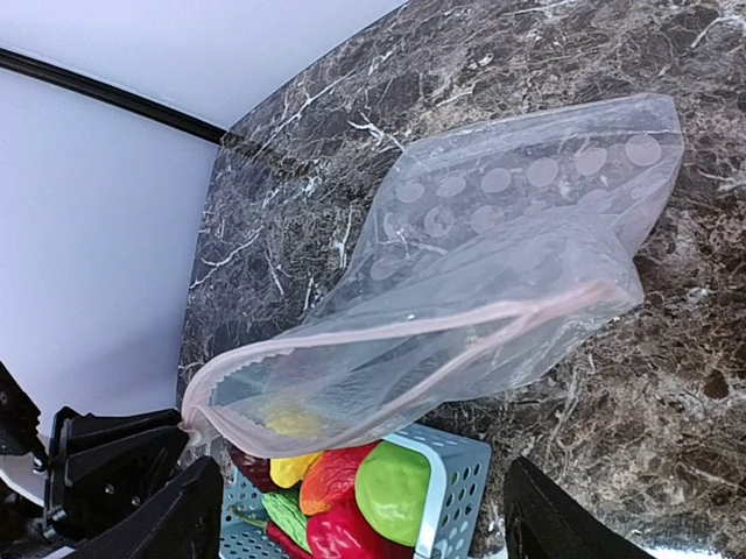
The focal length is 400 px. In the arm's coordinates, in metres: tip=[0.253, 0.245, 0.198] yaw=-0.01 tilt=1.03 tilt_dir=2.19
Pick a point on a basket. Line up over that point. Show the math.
Basket: pixel (459, 460)
Spot straight below the gripper: (572, 426)
Error right in the picture ≈ -0.055 m
Error up in the picture ≈ -0.014 m
Picture right, in the arm's axes = (cos(yaw), sin(yaw)) = (cos(-0.01), sin(-0.01)) = (1.000, -0.010)
Picture up, in the arm's axes = (-sin(yaw), cos(yaw)) = (0.010, 1.000)
Move = error right · picture right + error up · picture up = -0.055 · (1.000, -0.010) + (-0.014) · (0.010, 1.000) = (-0.055, -0.013) m
New position = tip + move = (0.253, 0.245) + (-0.055, -0.013) = (0.198, 0.232) m
Distance to move = √((-0.055)² + (-0.013)²) = 0.057 m
Lined up to begin with (within 0.02 m)? 0.057 ≥ 0.02, so no
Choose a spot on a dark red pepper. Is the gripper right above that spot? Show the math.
Dark red pepper: pixel (254, 468)
Spot straight below the gripper: (572, 426)
Error right in the picture ≈ -0.280 m
Error up in the picture ≈ -0.045 m
Picture right, in the arm's axes = (cos(yaw), sin(yaw)) = (cos(-0.01), sin(-0.01)) = (1.000, -0.010)
Picture up, in the arm's axes = (-sin(yaw), cos(yaw)) = (0.010, 1.000)
Move = error right · picture right + error up · picture up = -0.280 · (1.000, -0.010) + (-0.045) · (0.010, 1.000) = (-0.280, -0.042) m
New position = tip + move = (0.253, 0.245) + (-0.280, -0.042) = (-0.027, 0.203) m
Distance to move = √((-0.280)² + (-0.042)²) = 0.283 m
Lined up (within 0.02 m)? 0.283 ≥ 0.02, so no
